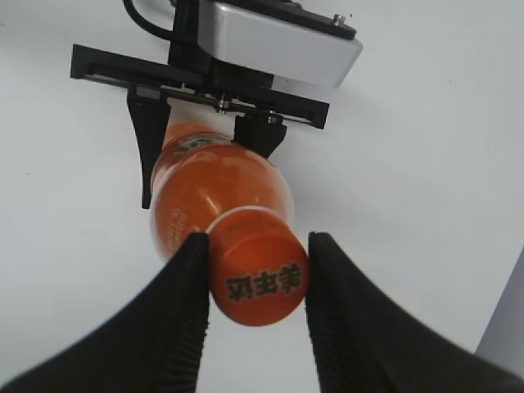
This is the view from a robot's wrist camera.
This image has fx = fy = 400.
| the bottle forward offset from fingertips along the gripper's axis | 3.1 centimetres |
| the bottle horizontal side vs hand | left |
